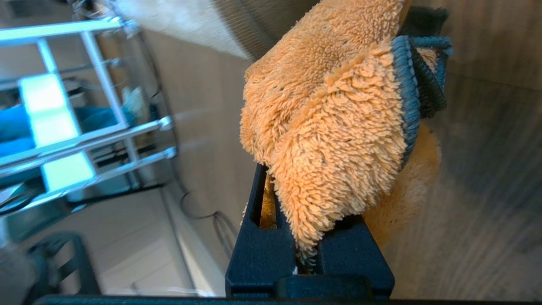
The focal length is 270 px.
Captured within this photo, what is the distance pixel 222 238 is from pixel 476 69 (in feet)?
3.107

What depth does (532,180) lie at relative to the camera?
19.8 cm

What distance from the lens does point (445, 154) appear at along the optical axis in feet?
0.801

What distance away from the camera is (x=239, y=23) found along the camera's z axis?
23.1 centimetres

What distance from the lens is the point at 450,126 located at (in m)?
0.230

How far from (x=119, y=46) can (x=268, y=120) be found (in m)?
1.590

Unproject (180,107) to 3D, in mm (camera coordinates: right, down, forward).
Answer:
(-298, -155, 880)

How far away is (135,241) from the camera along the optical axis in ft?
6.733

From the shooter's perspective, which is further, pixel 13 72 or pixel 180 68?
pixel 13 72

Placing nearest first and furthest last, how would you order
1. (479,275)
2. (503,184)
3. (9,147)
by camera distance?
(503,184)
(479,275)
(9,147)

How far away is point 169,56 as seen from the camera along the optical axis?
776 millimetres

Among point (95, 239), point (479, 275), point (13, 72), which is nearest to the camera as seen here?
point (479, 275)

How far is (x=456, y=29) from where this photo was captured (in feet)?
0.659

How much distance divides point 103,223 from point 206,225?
1218mm

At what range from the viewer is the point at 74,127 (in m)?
1.001

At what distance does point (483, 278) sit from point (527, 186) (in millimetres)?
112

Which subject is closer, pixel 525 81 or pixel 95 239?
pixel 525 81

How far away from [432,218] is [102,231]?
2.211 metres

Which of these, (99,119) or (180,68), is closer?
(180,68)

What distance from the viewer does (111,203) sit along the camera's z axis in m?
1.896

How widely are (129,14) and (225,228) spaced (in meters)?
0.842

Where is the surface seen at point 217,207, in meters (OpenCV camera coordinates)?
(-0.190, 0.183, 0.938)

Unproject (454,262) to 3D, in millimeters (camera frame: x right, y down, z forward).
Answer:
(190, 112, 277)
